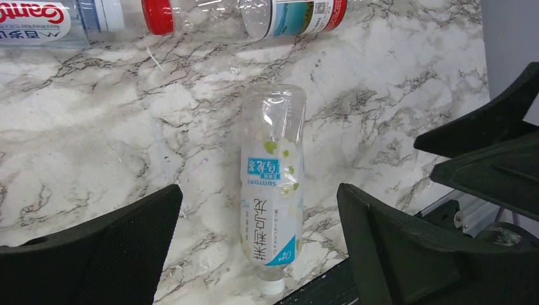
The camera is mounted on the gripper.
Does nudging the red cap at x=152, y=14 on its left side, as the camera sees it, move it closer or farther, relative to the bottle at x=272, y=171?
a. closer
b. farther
a.
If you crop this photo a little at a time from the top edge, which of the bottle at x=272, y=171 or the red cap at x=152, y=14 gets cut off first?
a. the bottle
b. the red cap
b.
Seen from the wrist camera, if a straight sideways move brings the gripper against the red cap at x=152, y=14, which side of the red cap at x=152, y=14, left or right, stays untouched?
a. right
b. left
b.
